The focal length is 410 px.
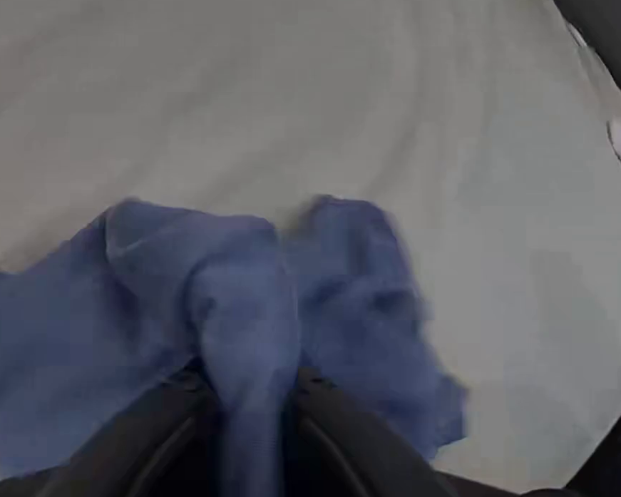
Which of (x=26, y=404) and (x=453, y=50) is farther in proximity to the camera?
(x=453, y=50)

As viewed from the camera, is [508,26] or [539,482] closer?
[539,482]

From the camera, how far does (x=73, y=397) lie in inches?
6.25

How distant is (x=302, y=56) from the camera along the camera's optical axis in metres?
0.325

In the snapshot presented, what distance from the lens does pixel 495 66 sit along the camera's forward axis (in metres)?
0.469

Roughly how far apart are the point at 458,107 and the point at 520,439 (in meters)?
0.318

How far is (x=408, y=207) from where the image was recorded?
1.019 feet

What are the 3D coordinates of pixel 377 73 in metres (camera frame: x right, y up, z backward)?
(0.067, 0.161, -0.355)

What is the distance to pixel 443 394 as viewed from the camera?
256 millimetres

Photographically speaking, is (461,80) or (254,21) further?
(461,80)

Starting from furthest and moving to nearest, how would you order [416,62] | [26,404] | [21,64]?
[416,62], [21,64], [26,404]

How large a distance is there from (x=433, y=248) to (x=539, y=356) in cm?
14.8

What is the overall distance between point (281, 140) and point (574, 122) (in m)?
0.503

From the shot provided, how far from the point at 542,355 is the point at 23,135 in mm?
439

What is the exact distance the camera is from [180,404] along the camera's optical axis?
0.290ft

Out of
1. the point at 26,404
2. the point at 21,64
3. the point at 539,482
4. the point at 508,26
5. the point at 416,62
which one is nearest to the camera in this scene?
the point at 26,404

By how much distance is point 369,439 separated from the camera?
7.8 cm

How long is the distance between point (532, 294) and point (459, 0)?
0.441 meters

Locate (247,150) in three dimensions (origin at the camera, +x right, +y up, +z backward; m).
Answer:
(-0.042, 0.067, -0.269)

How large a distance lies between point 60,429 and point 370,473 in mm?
157

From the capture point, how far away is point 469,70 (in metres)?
0.433

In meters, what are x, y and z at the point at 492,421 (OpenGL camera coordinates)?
(0.141, -0.135, -0.280)

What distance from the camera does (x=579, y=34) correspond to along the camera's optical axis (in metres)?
0.731
